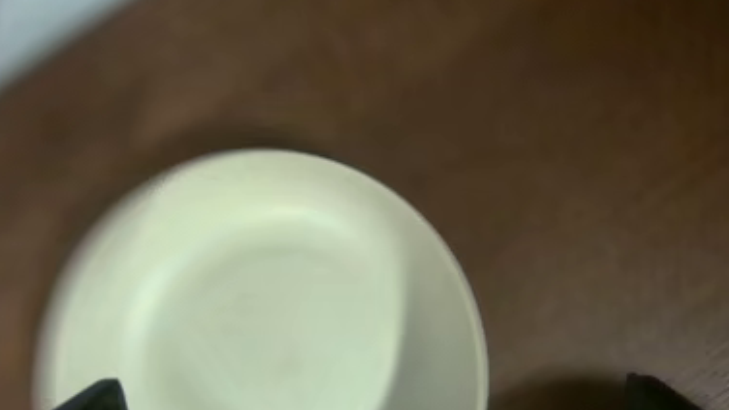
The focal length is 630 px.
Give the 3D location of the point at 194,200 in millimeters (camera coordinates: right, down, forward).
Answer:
(-86, -3, 317)

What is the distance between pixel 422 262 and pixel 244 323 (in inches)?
3.86

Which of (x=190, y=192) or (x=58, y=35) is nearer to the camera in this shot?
(x=190, y=192)

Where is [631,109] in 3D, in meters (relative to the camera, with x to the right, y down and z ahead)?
(0.138, -0.050, 0.323)

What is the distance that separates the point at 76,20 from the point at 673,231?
34.4 cm

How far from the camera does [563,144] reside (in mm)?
323

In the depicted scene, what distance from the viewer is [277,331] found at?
32.3cm

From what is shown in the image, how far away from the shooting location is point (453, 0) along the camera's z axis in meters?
0.34

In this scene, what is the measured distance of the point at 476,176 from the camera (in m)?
0.33

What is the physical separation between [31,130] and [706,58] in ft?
1.21

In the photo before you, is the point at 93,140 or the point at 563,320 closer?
the point at 563,320

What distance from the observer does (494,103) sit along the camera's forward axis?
0.33 m

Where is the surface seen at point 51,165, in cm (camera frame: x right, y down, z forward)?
(-17.5, -2.2, 34.7)

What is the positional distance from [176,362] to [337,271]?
95 millimetres

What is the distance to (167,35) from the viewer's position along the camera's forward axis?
352 millimetres

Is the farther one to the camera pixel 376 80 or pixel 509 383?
pixel 376 80

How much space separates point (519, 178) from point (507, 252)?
0.04 meters

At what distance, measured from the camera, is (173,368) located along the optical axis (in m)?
0.32

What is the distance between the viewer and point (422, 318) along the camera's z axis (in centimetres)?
30.8

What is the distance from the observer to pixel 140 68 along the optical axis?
351 millimetres

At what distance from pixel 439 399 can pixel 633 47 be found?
20.6cm
